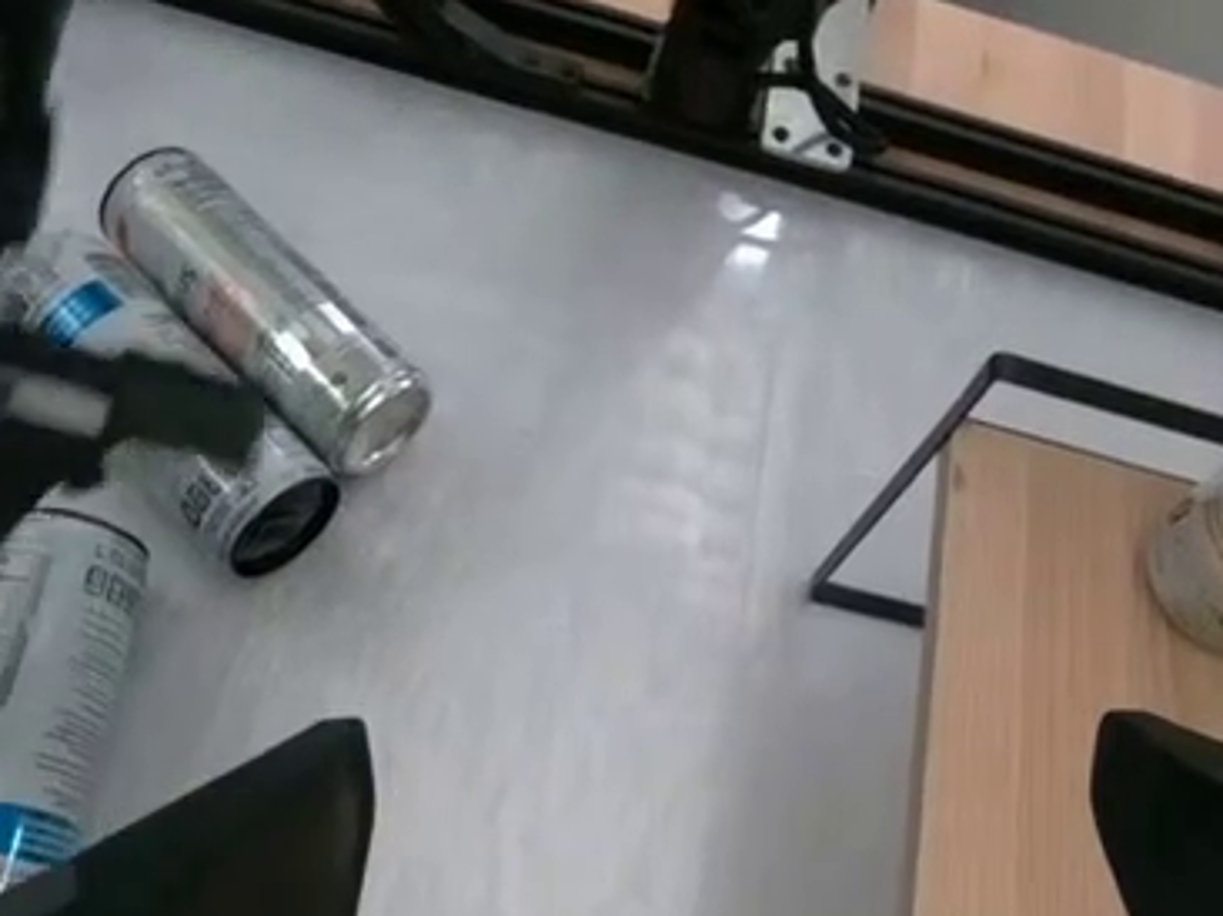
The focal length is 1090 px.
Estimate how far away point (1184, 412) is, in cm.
34.6
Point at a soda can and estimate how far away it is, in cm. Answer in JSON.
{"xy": [255, 299], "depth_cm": 44.2}
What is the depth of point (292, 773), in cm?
9.0
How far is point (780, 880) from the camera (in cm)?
44.6
